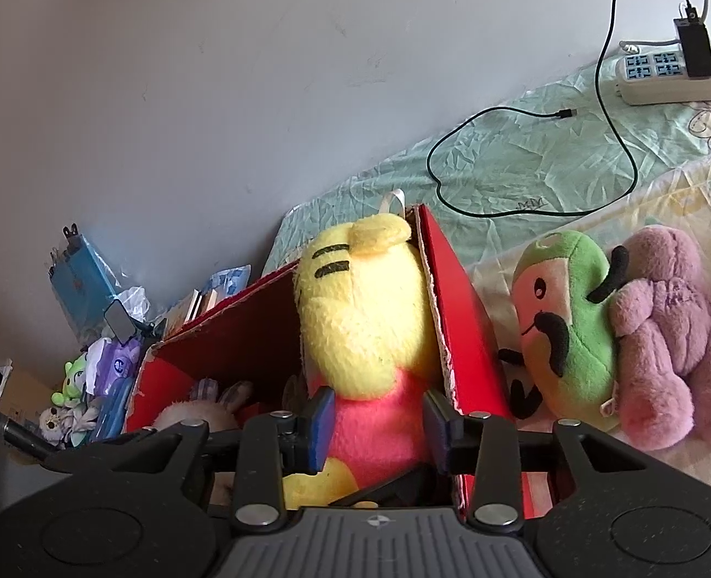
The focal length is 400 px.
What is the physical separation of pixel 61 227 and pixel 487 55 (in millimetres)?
933

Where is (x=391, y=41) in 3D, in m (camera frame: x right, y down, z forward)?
(0.045, -0.347, 0.497)

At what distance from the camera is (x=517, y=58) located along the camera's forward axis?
48.9 centimetres

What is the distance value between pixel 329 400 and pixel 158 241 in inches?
30.82

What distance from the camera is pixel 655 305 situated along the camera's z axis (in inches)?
7.42

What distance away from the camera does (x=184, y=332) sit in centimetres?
33.6

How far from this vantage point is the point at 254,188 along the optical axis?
0.68 meters

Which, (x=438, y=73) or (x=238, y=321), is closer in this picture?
(x=238, y=321)

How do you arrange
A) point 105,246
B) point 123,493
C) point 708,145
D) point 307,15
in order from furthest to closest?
1. point 105,246
2. point 307,15
3. point 708,145
4. point 123,493

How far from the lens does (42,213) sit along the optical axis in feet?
2.42

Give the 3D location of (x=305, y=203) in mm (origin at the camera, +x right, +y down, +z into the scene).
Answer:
(-87, -147, 697)

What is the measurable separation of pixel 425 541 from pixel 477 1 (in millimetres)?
598

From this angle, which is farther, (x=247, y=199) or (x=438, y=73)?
(x=247, y=199)

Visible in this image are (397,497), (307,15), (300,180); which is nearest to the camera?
(397,497)

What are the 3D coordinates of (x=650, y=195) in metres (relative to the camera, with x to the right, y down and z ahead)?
(0.256, -0.084, 0.283)

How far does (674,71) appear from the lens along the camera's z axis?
313mm

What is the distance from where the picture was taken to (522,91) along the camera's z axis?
52.2cm

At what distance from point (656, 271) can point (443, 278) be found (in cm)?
13.7

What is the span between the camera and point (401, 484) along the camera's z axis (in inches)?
5.14

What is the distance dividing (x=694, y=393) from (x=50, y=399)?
1.40 metres

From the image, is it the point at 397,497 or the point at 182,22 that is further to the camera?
the point at 182,22

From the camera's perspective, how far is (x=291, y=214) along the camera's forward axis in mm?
695

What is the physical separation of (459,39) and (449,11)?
1.75 inches
